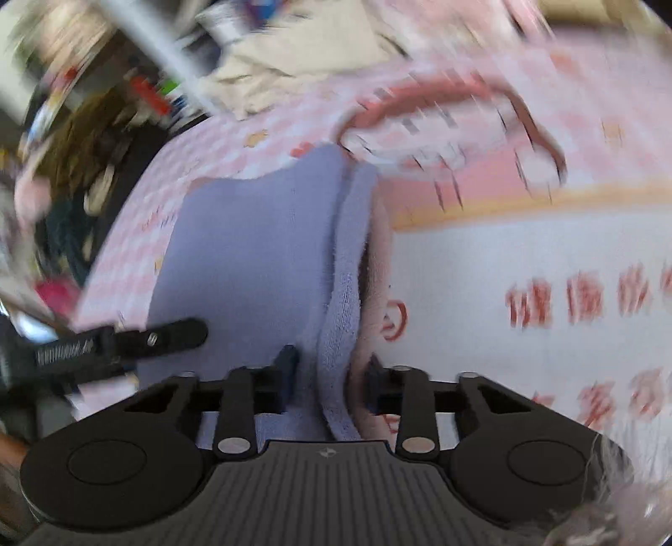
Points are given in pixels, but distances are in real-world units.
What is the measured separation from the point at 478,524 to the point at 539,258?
0.167 m

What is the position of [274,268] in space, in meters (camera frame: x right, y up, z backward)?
(-0.024, 0.006, -0.153)

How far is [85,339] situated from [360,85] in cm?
38.1

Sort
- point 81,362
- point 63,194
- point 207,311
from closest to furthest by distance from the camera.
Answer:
1. point 81,362
2. point 207,311
3. point 63,194

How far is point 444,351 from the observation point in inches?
6.30

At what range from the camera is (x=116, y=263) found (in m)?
0.414

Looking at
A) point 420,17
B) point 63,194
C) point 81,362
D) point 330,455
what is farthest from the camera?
point 63,194

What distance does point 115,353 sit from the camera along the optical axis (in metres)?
0.126

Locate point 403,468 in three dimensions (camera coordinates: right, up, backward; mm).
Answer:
(15, -36, -51)

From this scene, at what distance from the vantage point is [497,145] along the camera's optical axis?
20.5cm

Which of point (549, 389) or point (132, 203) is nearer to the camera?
point (549, 389)

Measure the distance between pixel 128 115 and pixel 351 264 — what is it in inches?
30.88

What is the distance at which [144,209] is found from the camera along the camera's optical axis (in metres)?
0.451

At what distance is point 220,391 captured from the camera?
0.081m

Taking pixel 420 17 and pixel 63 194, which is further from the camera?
pixel 63 194

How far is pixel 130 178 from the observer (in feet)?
1.770

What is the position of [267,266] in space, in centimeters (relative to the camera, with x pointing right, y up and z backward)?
(-2.9, 0.6, -15.5)

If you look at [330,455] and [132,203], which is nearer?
[330,455]

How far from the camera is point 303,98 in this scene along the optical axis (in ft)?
1.238

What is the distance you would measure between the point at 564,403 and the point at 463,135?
0.214 meters

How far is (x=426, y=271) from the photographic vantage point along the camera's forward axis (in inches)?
7.36

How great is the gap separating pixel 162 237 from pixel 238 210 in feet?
0.799

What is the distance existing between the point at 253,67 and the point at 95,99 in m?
0.420
